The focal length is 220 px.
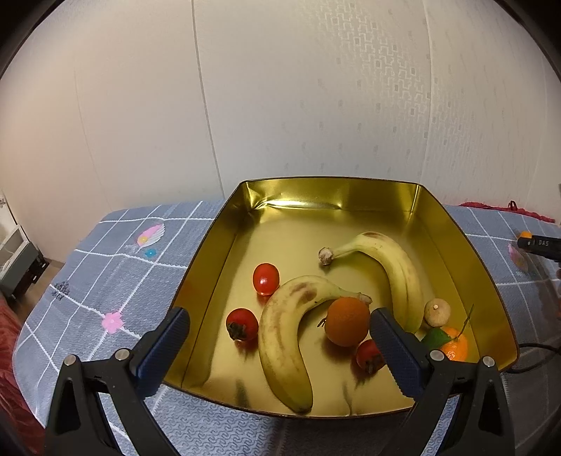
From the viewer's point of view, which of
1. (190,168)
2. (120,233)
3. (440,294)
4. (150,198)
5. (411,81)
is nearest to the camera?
(440,294)

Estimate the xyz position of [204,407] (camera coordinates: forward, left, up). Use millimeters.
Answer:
(128, 58, -130)

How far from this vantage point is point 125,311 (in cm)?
20.2

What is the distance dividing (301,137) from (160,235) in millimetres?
288

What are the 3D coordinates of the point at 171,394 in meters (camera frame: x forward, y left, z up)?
(0.134, 0.091, -0.128)

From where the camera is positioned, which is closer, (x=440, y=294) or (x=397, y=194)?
(x=440, y=294)

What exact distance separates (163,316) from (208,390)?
9.7 cm

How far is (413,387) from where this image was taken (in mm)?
55

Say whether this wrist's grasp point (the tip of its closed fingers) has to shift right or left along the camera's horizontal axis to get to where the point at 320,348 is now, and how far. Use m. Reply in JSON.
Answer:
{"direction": "right", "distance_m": 0.036}

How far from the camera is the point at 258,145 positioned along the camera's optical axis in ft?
1.165

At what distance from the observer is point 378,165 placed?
1.112 ft

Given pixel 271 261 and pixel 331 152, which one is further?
pixel 331 152

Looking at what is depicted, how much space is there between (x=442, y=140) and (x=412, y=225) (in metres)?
0.190

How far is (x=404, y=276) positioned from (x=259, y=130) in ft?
1.035

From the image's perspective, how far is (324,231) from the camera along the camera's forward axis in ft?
0.919

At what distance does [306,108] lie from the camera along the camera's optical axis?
299 mm

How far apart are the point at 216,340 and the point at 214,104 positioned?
36.4 cm

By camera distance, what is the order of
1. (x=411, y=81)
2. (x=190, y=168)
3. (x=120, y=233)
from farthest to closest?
(x=190, y=168)
(x=120, y=233)
(x=411, y=81)

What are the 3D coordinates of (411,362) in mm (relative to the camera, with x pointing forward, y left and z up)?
(60, -50, -44)

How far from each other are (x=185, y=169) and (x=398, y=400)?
1.611ft

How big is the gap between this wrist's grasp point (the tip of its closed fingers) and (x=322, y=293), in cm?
7.0

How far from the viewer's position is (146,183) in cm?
43.6

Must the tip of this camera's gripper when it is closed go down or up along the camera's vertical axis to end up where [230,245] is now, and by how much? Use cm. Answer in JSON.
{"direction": "up", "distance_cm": 3.3}

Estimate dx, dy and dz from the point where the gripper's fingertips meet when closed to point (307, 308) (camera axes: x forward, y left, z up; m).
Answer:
(0.046, -0.025, -0.020)

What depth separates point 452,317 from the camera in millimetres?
157

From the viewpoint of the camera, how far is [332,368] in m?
0.149
